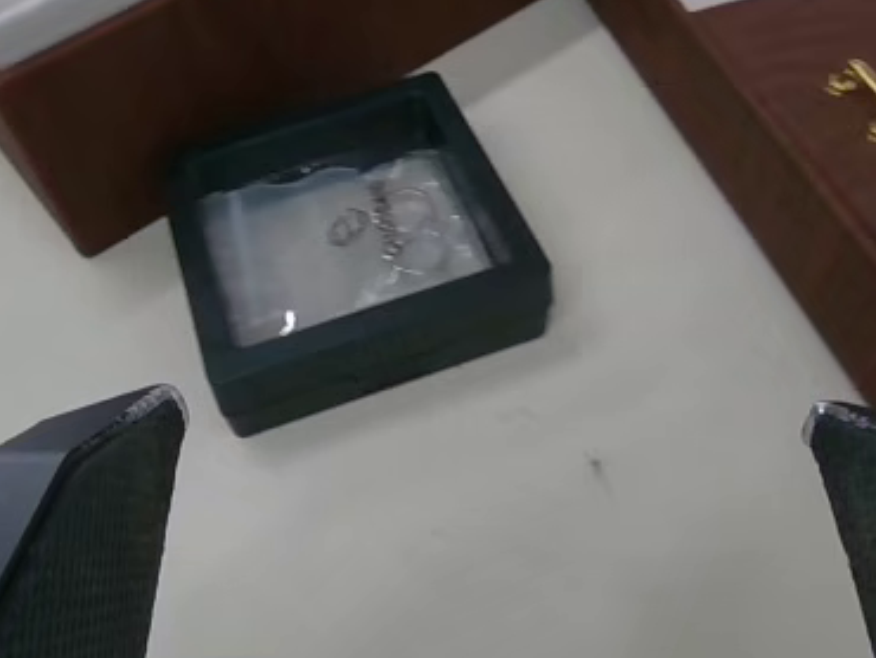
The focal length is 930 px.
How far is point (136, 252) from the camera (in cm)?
21.1
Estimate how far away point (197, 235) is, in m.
0.193
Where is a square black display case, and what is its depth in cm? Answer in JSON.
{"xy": [275, 382], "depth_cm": 17.1}
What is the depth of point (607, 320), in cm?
19.0
